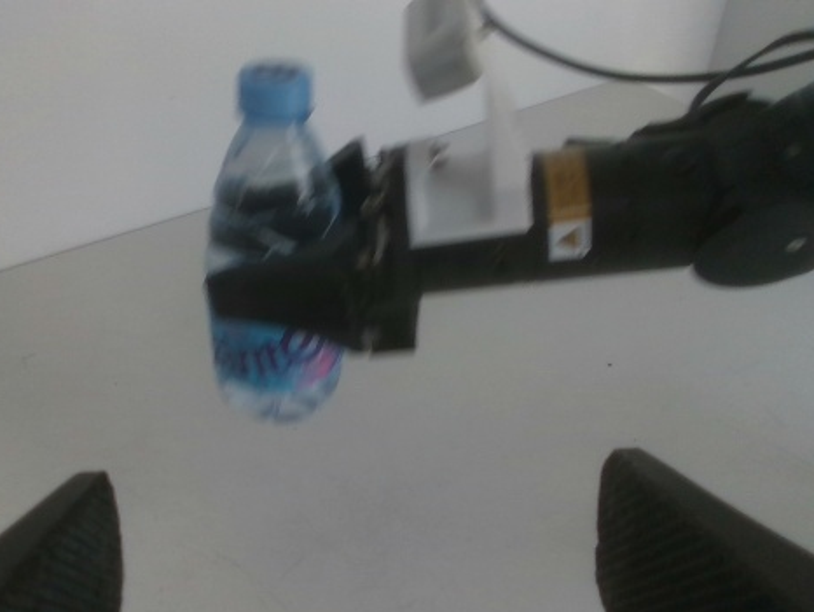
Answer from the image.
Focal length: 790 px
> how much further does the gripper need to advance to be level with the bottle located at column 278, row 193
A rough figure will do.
Approximately 0.22 m
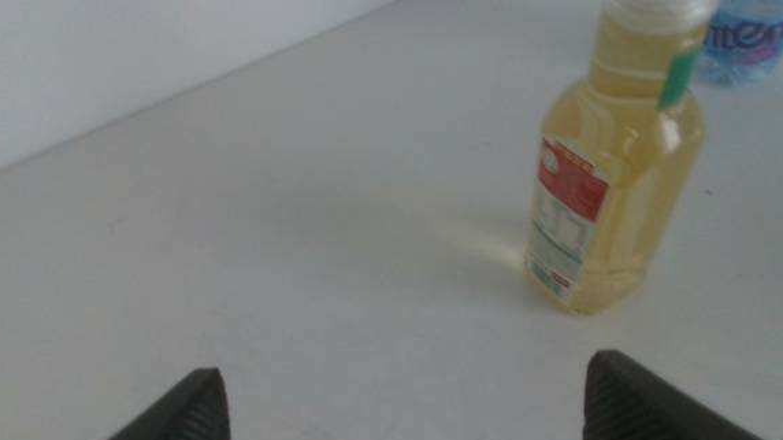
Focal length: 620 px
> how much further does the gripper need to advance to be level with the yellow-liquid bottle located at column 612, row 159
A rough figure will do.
Approximately 0.16 m
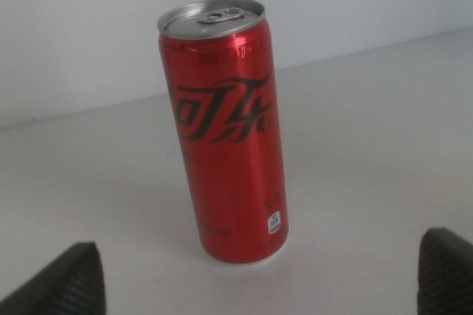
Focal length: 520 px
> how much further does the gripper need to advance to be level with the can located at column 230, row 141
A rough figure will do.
Approximately 0.14 m
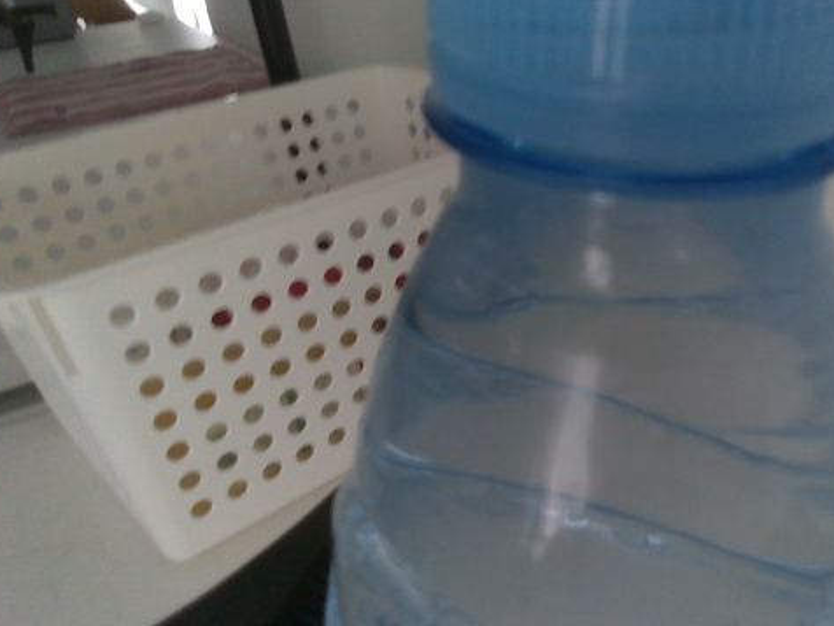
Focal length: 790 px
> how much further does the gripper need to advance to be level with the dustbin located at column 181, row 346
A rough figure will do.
Approximately 0.17 m
